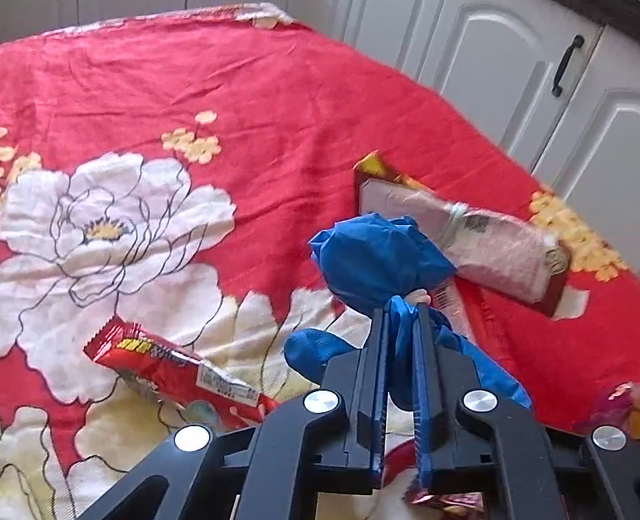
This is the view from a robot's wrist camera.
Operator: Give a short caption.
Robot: Gripper picking up a blue item among wrappers
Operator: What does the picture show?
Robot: A black gripper holds a crumpled blue item over a red floral cloth scattered with snack wrappers, with white cabinets behind.
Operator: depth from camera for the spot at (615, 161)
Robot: 56.3 centimeters
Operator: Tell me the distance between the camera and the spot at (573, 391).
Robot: 18.9 centimeters
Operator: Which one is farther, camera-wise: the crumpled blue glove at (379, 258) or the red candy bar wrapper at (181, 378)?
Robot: the red candy bar wrapper
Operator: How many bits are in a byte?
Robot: Eight bits
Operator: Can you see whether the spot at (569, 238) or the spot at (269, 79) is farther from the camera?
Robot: the spot at (269, 79)
